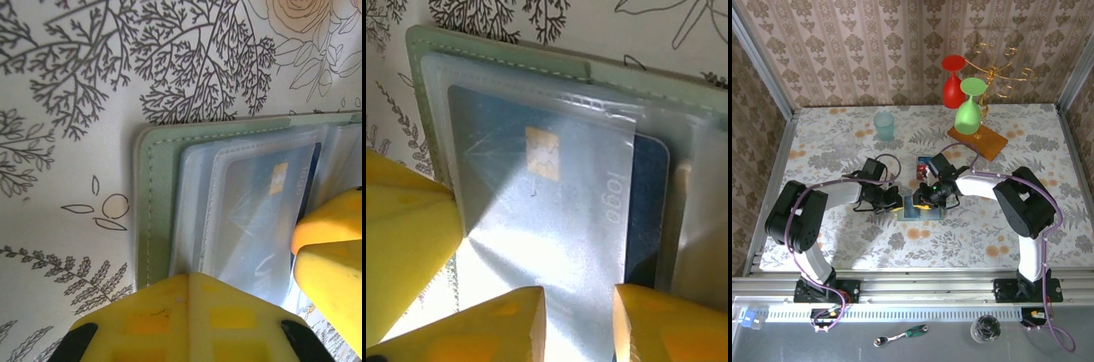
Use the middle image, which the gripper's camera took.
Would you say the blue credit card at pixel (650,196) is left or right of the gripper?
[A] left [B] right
B
